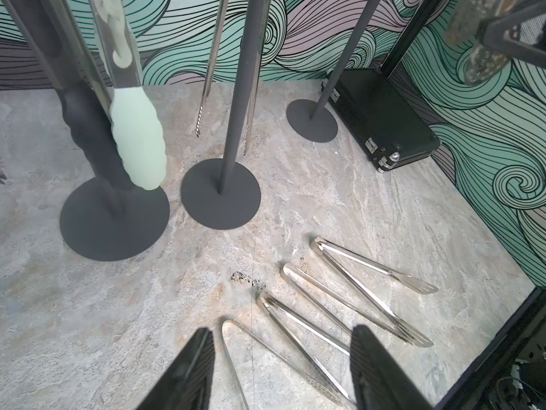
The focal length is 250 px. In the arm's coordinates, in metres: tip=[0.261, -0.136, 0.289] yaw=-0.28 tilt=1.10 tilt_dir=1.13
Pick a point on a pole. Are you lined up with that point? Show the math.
Pole: pixel (238, 101)
Going straight down, the gripper lands at: (215, 363)
Offset right in the picture ≈ -0.024 m (measured parallel to the ground, though from here the point appears right of the landing spot)
Offset up in the picture ≈ 0.233 m
Picture right, in the arm's axes = (cos(yaw), sin(yaw)) = (cos(-0.28), sin(-0.28)) = (0.961, -0.276)
Picture up, in the arm's axes = (-sin(yaw), cos(yaw)) = (0.276, 0.961)
Move = offset right × picture right + offset up × picture up = -0.024 × (0.961, -0.276) + 0.233 × (0.276, 0.961) = (0.041, 0.231) m
Goal = tip + move = (0.261, -0.136) + (0.041, 0.231) = (0.302, 0.095) m
Distance to move = √(0.041² + 0.231²) = 0.235 m
Lined up (within 0.02 m)? 0.235 ≥ 0.02, so no
